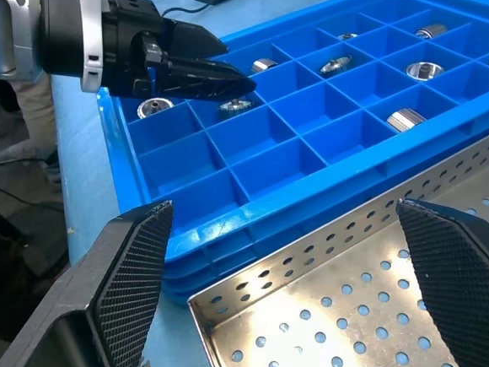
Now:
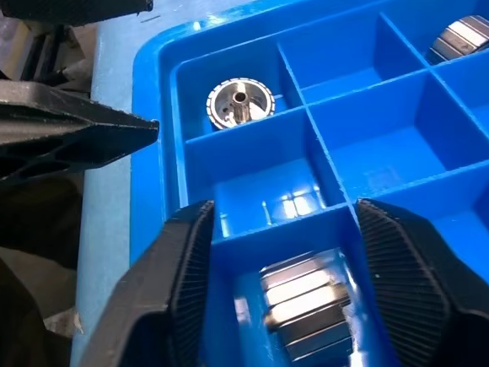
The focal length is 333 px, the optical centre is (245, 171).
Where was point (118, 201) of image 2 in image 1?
[87, 172]
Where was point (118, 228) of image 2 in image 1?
[89, 183]
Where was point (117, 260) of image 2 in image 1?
[91, 197]
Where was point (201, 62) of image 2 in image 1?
hidden
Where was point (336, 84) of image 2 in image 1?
hidden
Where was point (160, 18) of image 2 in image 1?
hidden
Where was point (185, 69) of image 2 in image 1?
hidden
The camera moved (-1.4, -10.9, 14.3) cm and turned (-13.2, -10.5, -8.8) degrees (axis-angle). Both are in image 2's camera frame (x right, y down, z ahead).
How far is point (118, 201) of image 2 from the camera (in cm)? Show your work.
Same point in image 1: (87, 172)
Lens distortion: small
Without the rotation = (87, 172) rotated by (13.2, 10.5, 8.8) degrees = (160, 77)
Disparity in y = 77 - 201 = -124 px
Pixels from centre = 77 - 171 = -94 px
Depth = (focal length * move down - pixels from centre * move ahead) / disparity = (333 * (-10.9) - (-94) * 14.3) / (-124) = (-3629.7 - (-1344.2)) / (-124) = -2285.5 / (-124) = 18.4 cm
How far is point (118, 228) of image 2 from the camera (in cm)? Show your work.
Same point in image 1: (89, 183)
Lens distortion: small
Without the rotation = (89, 183) rotated by (13.2, 10.5, 8.8) degrees = (161, 89)
Disparity in y = 89 - 228 = -139 px
Pixels from centre = 89 - 171 = -82 px
Depth = (focal length * move down - pixels from centre * move ahead) / disparity = (333 * (-10.9) - (-82) * 14.3) / (-139) = (-3629.7 - (-1172.6)) / (-139) = -2457.1 / (-139) = 17.7 cm
